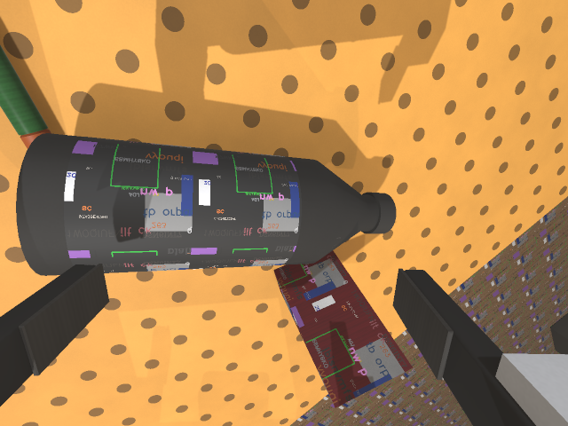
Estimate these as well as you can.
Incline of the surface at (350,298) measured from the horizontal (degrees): 76
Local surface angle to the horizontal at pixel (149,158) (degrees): 66
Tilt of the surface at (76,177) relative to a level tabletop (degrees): 45
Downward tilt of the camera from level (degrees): 58
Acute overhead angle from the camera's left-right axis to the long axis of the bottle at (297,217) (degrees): 10
